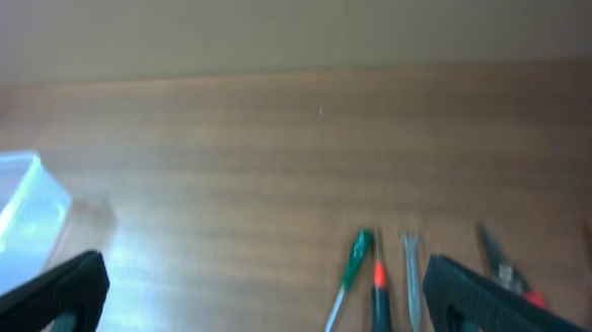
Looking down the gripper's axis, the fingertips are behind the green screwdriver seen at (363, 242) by 0.22 meters.
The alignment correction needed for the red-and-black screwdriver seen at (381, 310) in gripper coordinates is 0.11 meters right and 0.21 meters down.
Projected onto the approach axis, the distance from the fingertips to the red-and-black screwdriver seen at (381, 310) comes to 0.16 meters.
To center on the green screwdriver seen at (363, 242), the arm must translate right.
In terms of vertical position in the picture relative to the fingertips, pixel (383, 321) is further down.
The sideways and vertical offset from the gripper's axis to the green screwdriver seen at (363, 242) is 0.11 meters right and 0.18 meters down.
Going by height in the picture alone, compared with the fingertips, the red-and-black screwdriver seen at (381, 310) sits lower.
